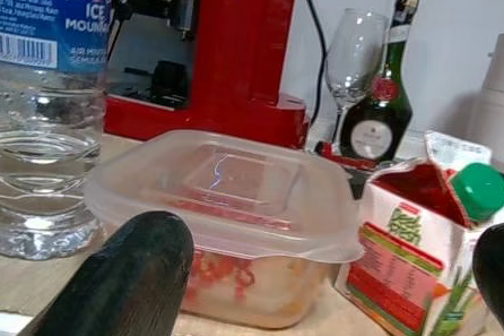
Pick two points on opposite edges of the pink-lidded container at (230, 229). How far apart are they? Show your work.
True size ≈ 12.2 cm
Opposite edges: (85, 199), (360, 256)
Size in pixels = √((360 - 85)² + (256 - 199)²) = 281 px
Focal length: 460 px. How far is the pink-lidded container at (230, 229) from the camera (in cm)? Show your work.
Depth = focal length · true size / size in pixels = 460 · 12.2 / 281 = 20.0 cm
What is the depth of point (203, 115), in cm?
51.1
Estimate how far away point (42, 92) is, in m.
0.209
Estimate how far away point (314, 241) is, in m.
0.199
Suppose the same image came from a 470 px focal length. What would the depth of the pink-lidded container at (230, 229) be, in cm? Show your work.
Depth = focal length · true size / size in pixels = 470 · 12.2 / 281 = 20.4 cm
